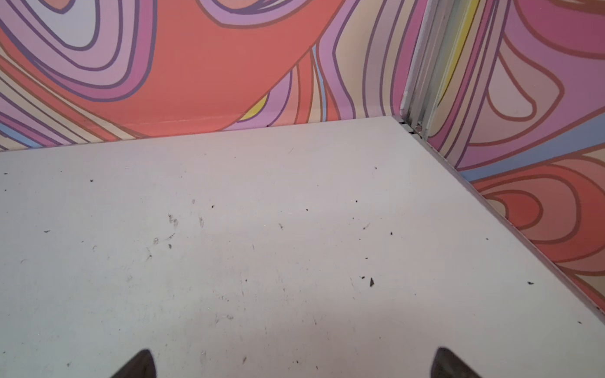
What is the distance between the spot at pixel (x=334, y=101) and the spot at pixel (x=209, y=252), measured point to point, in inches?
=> 12 in.
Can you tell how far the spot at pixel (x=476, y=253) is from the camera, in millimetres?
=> 259 mm.
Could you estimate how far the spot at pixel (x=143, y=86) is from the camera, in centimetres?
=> 38 cm.
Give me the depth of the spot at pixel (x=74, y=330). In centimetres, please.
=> 19 cm.
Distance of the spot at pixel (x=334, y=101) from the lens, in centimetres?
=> 45 cm.
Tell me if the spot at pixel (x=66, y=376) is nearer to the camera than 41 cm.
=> Yes.
